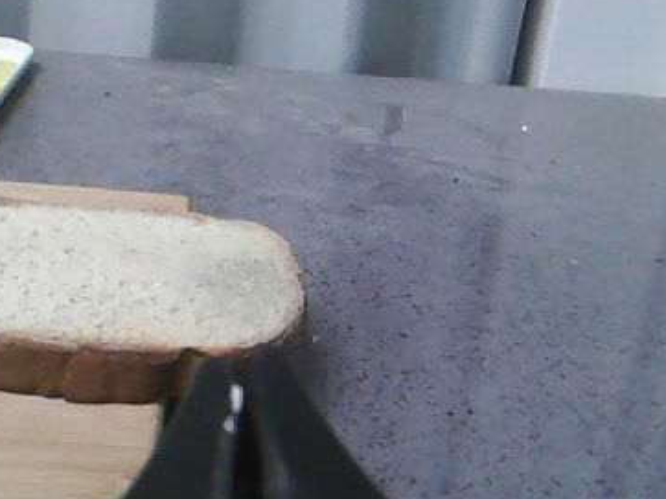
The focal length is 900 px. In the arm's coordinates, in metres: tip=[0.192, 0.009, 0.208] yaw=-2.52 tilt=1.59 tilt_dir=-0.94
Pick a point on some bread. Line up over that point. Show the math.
Bread: pixel (78, 304)
Spot straight below the gripper: below the picture
Error right in the picture ≈ -0.051 m
Error up in the picture ≈ 0.157 m
Picture right, in the arm's axes = (cos(yaw), sin(yaw)) = (cos(-2.52), sin(-2.52)) = (-0.813, -0.582)
Picture up, in the arm's axes = (-sin(yaw), cos(yaw)) = (0.582, -0.813)
Move = error right × picture right + error up × picture up = -0.051 × (-0.813, -0.582) + 0.157 × (0.582, -0.813) = (0.133, -0.098) m
Target = tip + move = (0.192, 0.009) + (0.133, -0.098) = (0.325, -0.089) m
Distance to move = √(0.133² + (-0.098)²) = 0.165 m
Lined up to begin with (within 0.02 m)? 0.165 ≥ 0.02, so no
